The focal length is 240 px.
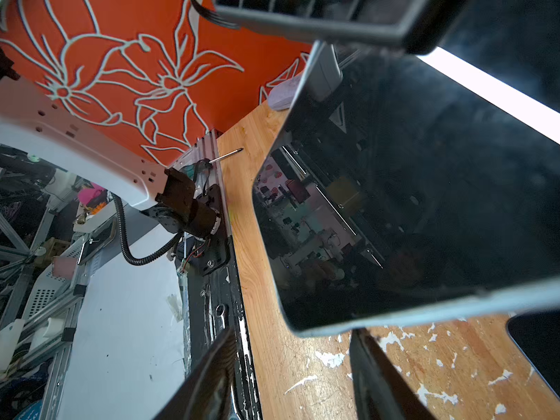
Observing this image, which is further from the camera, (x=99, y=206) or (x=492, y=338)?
(x=99, y=206)

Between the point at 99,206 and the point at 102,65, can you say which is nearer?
the point at 102,65

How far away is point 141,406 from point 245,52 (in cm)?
71.7

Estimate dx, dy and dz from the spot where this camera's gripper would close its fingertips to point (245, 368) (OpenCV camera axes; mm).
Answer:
(-53, 169, 259)

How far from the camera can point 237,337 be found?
38.5cm

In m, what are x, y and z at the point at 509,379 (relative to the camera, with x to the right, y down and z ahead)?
(0.215, 0.148, 0.212)

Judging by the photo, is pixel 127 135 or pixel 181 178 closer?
pixel 181 178

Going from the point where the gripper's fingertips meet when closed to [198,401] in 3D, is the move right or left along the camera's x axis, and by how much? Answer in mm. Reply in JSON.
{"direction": "left", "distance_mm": 25}

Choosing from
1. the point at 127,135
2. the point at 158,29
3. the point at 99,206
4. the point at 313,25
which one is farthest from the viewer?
the point at 99,206

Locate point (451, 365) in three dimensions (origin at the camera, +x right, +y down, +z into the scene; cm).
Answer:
(17.7, 14.9, 23.6)

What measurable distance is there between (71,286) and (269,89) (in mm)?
838

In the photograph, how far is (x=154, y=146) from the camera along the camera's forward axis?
2.304 feet

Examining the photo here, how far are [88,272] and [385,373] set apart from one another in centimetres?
89.7

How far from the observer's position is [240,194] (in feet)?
1.699

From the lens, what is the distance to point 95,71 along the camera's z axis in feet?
1.773

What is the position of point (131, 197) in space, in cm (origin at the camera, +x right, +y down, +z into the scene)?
(-22.0, -1.7, 36.4)

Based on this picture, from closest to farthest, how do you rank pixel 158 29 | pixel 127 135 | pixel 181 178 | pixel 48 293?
pixel 181 178 → pixel 158 29 → pixel 127 135 → pixel 48 293

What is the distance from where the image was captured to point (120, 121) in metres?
0.631

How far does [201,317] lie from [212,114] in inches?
19.69

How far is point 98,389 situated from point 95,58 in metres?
0.643

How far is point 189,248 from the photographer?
50.7cm

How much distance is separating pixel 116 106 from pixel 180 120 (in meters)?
0.144

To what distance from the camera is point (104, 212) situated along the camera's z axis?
31.49 inches

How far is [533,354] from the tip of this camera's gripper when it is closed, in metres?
0.265

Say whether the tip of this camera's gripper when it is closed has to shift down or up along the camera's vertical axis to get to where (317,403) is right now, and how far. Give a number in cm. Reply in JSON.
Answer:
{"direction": "down", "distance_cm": 16.9}

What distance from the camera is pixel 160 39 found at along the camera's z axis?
0.526m

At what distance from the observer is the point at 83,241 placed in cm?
85.1
